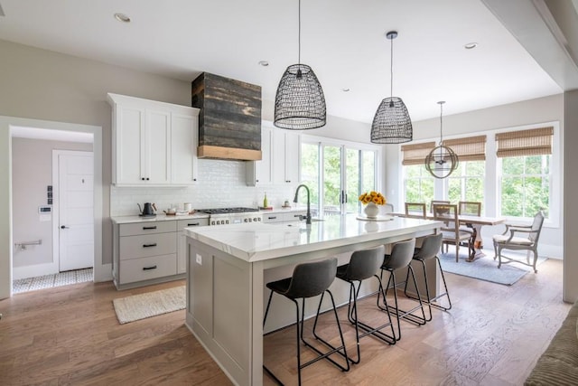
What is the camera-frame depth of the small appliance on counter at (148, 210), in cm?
407.4
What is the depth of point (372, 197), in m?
3.365
